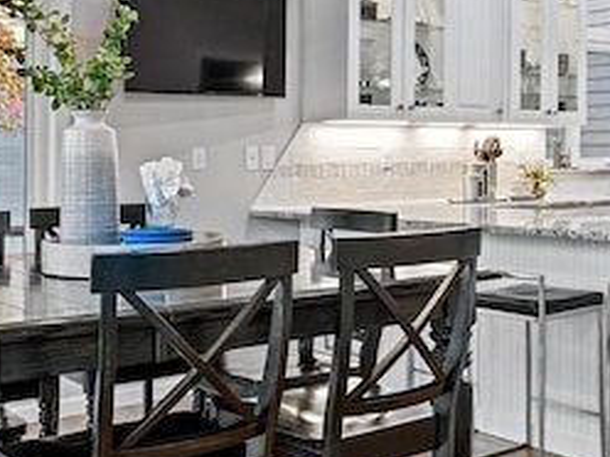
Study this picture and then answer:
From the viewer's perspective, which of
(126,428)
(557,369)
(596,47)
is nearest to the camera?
(126,428)

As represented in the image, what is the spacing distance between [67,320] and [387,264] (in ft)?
2.18

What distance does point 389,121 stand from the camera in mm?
5779

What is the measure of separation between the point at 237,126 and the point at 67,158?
103 inches

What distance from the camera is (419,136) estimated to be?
6216mm

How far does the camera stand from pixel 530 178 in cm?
623

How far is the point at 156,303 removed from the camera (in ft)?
7.92

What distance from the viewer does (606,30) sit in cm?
776

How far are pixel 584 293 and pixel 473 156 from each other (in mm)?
2687

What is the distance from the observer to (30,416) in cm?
493

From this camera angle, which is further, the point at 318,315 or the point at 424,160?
the point at 424,160

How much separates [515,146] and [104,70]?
430cm

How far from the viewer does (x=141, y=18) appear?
500 cm

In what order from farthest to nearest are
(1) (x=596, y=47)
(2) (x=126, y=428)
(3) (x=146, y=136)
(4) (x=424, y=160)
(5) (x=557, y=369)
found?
(1) (x=596, y=47) → (4) (x=424, y=160) → (3) (x=146, y=136) → (5) (x=557, y=369) → (2) (x=126, y=428)

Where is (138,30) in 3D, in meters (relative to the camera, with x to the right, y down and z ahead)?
(-0.77, -0.92, 5.01)

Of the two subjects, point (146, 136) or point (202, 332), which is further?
point (146, 136)

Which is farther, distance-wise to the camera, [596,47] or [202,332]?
[596,47]

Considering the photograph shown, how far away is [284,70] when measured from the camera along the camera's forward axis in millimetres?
5573

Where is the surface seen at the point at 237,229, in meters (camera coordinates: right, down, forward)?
(-0.34, 0.00, 5.52)

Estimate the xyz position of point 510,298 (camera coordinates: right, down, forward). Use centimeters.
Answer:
(74, 25, 387)

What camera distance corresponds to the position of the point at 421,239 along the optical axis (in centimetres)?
238

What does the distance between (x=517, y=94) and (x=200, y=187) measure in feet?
6.73

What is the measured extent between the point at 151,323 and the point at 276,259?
0.28 meters
